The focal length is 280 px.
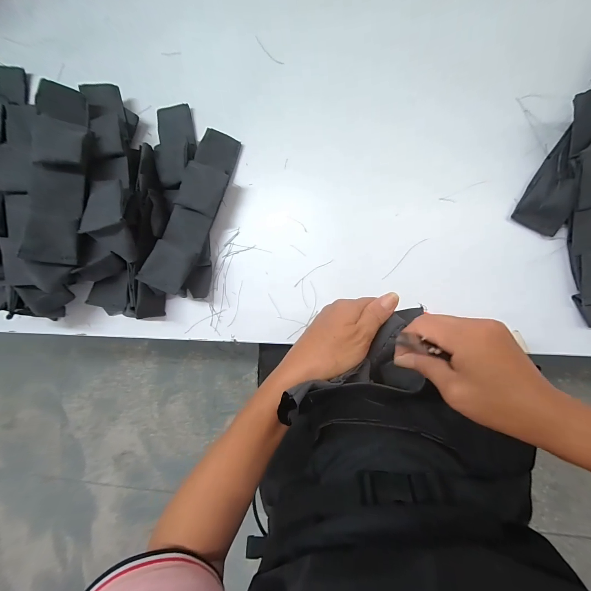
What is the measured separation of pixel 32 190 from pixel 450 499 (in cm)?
50.3

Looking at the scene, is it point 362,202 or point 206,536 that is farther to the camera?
point 362,202

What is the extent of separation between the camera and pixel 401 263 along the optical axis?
0.32 m

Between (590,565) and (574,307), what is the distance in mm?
1476

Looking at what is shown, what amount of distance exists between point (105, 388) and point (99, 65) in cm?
153.3

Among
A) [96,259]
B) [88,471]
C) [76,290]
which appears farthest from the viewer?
[88,471]

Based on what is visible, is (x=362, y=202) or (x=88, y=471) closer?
(x=362, y=202)

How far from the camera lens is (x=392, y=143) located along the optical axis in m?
0.33

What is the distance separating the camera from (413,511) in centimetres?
24.3

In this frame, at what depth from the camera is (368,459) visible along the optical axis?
11.30 inches

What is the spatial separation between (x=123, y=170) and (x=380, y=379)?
0.35m

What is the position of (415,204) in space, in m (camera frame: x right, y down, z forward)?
(0.135, -0.102, 0.318)

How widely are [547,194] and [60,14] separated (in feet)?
2.09

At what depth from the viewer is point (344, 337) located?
0.738 ft

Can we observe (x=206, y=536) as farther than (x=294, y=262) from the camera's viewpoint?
No

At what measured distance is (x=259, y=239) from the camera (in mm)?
345

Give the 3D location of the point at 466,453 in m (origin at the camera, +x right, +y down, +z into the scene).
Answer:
(0.175, 0.161, 0.289)

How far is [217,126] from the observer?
341 mm

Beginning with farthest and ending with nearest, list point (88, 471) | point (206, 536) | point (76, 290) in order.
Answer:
point (88, 471)
point (76, 290)
point (206, 536)

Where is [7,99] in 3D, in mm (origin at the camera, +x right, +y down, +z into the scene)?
(-377, -257, 369)

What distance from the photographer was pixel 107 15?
374mm

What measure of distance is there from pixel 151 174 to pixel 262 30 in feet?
0.71

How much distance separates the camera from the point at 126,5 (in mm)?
372
